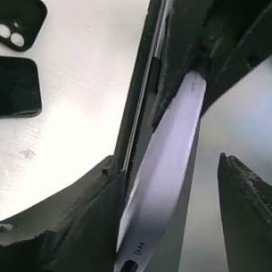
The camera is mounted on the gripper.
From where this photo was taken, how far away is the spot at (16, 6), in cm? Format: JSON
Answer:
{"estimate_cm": 44}
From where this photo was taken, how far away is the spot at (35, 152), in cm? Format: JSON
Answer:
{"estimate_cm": 43}
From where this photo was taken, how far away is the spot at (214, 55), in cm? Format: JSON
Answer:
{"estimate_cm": 19}
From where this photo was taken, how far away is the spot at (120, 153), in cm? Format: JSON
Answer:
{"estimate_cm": 51}
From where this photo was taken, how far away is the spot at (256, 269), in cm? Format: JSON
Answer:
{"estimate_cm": 8}
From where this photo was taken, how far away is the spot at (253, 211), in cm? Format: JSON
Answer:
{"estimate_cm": 9}
